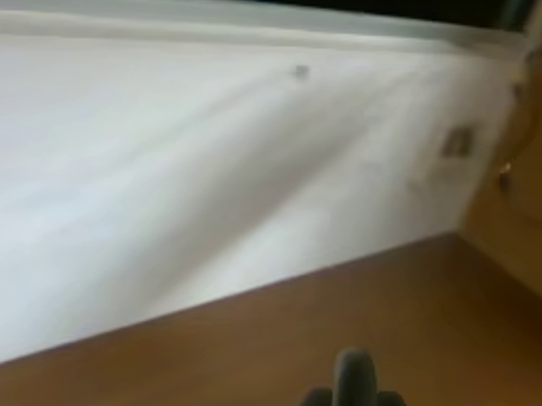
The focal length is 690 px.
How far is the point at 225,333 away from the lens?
88.7 cm

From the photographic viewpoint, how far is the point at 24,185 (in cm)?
64.7

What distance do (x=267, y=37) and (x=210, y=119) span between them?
10.7 cm

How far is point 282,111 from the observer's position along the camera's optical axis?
2.664 feet

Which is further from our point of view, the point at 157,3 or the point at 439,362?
the point at 439,362

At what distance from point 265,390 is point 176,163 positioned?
0.937 ft

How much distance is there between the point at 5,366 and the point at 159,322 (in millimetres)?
184

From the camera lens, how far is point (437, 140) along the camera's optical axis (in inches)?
42.84

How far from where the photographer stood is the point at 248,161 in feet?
2.70

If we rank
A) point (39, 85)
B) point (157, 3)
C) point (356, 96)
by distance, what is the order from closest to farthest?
point (39, 85), point (157, 3), point (356, 96)

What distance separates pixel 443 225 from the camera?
1.28 metres

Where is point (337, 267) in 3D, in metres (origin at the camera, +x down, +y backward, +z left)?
(0.102, -1.091, -0.109)

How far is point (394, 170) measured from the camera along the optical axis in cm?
104.9

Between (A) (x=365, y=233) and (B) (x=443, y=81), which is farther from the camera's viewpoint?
(A) (x=365, y=233)

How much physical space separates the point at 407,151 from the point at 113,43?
0.56 meters

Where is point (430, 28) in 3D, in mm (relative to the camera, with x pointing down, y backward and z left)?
(-257, -983, -236)

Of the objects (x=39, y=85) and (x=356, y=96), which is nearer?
(x=39, y=85)

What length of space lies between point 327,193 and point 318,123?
133mm

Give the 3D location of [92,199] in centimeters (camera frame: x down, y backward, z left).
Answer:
(-0.4, -70.6, 17.2)

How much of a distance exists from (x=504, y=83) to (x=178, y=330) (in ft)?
2.23

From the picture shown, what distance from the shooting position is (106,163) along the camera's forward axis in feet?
2.27

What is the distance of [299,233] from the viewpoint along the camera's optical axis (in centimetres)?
98.0

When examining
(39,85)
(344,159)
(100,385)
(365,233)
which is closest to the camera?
(39,85)
